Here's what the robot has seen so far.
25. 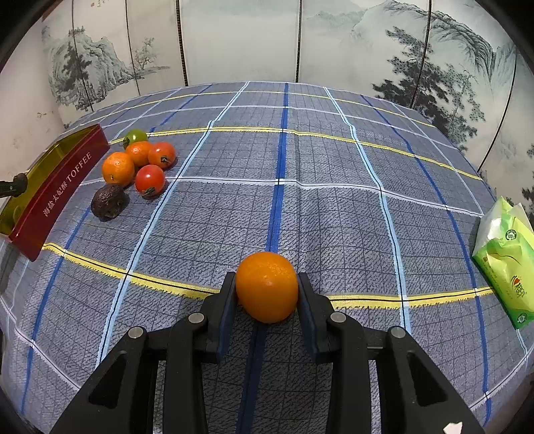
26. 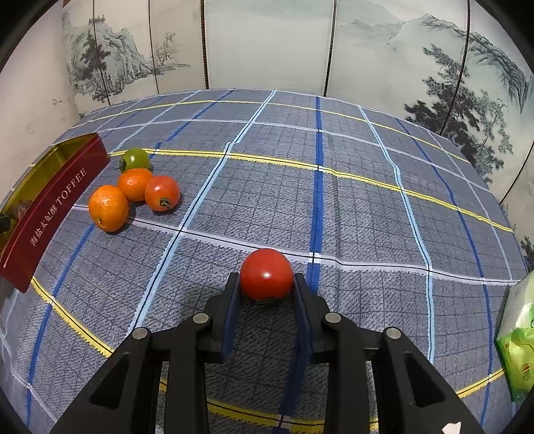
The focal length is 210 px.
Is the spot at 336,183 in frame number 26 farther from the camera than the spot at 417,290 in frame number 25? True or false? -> True.
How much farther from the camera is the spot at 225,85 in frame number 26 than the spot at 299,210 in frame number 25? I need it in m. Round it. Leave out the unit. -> 0.54
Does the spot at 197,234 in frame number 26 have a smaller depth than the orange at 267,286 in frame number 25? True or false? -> False.
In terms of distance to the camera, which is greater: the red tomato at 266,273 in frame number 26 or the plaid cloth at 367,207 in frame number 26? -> plaid cloth
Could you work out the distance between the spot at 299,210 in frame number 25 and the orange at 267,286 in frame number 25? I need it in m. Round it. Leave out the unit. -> 0.09
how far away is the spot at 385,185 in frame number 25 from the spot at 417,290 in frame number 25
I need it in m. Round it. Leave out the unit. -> 0.12
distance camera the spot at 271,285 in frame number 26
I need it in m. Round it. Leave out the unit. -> 0.10
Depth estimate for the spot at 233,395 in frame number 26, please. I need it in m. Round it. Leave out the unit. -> 0.08
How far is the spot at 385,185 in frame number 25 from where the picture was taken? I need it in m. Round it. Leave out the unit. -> 0.19
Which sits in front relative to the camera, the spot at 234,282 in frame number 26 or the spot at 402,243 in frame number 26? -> spot at 234,282 in frame number 26
